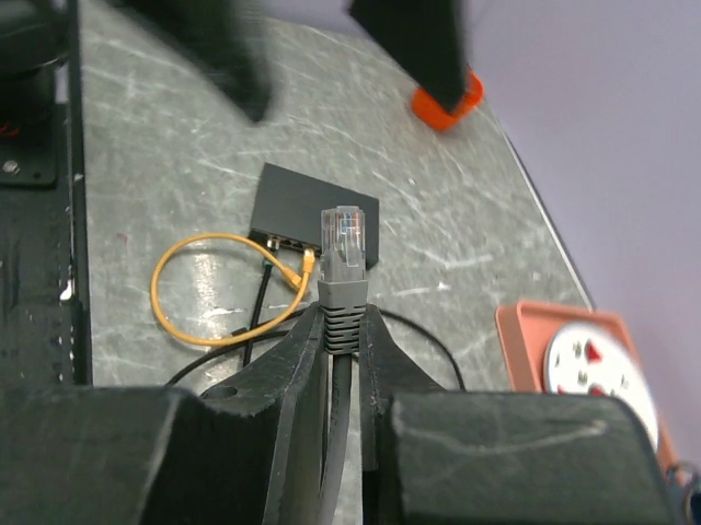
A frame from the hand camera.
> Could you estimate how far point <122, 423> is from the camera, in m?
0.032
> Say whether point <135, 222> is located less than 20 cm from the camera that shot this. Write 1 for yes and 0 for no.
0
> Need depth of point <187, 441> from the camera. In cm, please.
4.0
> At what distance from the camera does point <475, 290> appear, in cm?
62.0
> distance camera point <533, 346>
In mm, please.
597
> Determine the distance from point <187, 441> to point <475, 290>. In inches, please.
24.0
